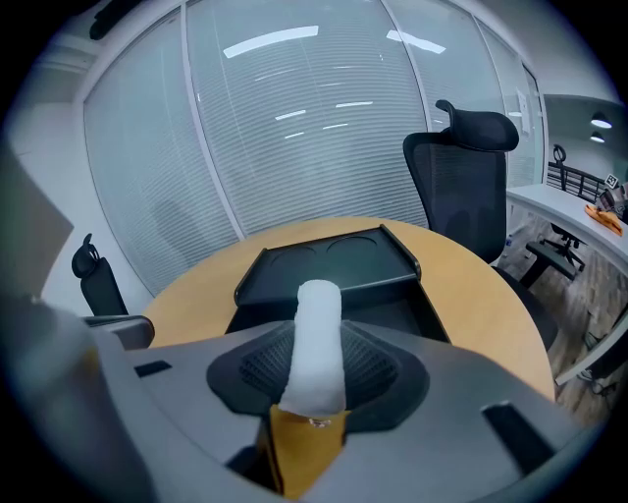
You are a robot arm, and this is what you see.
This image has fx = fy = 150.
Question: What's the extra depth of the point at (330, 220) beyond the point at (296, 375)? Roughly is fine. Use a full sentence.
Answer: Compared with the point at (296, 375), the point at (330, 220) is farther from the lens by 0.49m.

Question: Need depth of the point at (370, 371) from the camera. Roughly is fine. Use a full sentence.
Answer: Looking through the camera, the point at (370, 371) is about 0.07m away.

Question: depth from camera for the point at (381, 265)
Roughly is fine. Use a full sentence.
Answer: The picture puts the point at (381, 265) at a depth of 0.18m.

